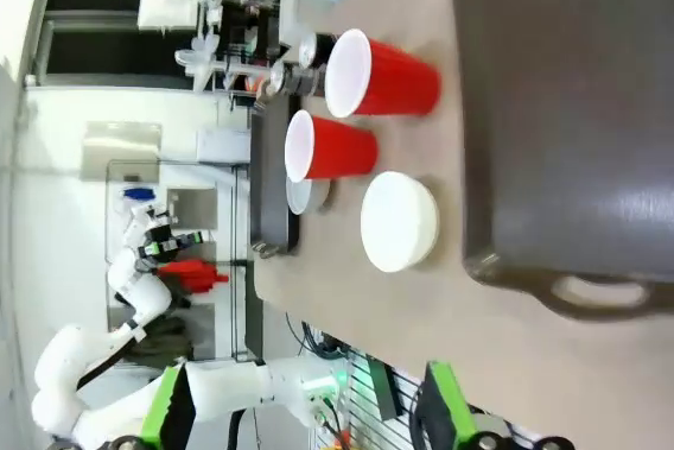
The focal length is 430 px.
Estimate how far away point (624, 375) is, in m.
0.25
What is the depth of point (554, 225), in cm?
30.9
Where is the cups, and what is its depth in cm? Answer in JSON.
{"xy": [383, 78], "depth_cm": 40.1}
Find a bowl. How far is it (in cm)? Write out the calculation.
Pixel: (399, 223)
Endpoints: (400, 172), (400, 271)
Apparent size = 271 - 172 = 99 px
Real size: about 10.5 cm
Depth = focal length * real size / apparent size = 430 * 10.5 / 99 = 45.6 cm
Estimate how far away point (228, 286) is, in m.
4.31
